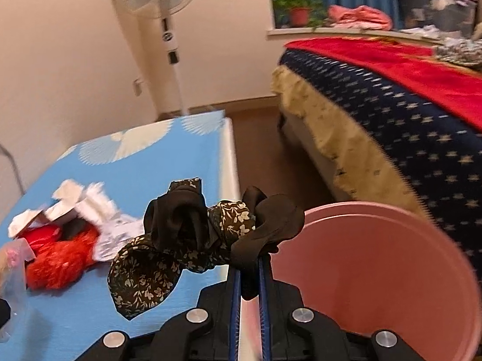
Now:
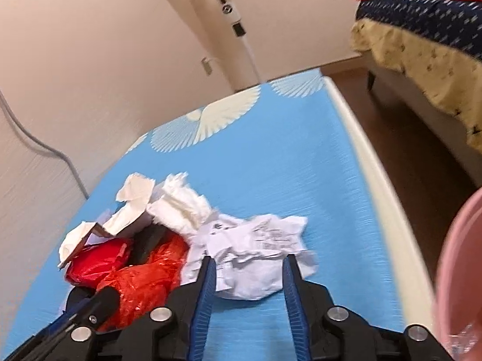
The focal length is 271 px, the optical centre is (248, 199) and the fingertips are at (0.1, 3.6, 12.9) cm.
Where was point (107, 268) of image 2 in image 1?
[45, 241]
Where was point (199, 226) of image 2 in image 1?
[108, 221]
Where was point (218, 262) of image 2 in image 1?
[116, 241]
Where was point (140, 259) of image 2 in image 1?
[68, 238]
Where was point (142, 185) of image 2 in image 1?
[74, 189]
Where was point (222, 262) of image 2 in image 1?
[119, 241]
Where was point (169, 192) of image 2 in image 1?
[90, 196]
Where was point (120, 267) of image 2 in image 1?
[54, 241]
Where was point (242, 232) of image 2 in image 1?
[134, 226]
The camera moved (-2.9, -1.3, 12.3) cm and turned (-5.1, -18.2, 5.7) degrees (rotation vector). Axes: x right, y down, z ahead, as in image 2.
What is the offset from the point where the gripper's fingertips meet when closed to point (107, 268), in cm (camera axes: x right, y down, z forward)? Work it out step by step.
Same point in image 1: (45, 241)
Lens distortion: too large to triangulate
Depth by eye: about 20.5 cm
Right of the camera: about -12.2 cm
Down from the camera: about 6.0 cm
Offset = (right, down, depth) - fingertips = (-12.2, 6.0, 20.5) - (0.1, 3.6, 12.9) = (-12.3, 2.4, 7.6) cm
If I closed now, would that point be between the fingertips? no
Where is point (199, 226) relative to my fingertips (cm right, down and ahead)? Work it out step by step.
Same point in image 1: (108, 221)
Lens distortion: too large to triangulate
Depth by eye: about 21.7 cm
Right of the camera = (x - centre x) * depth / focal length = (199 - 248) * 21.7 / 271 = -3.9 cm
Down from the camera = (y - centre y) * depth / focal length = (226 - 199) * 21.7 / 271 = 2.2 cm
Offset = (right, down, depth) - fingertips = (-3.9, 2.2, 21.7) - (0.1, 3.6, 12.9) = (-4.0, -1.4, 8.8) cm
If I closed now, would that point be between the fingertips? no
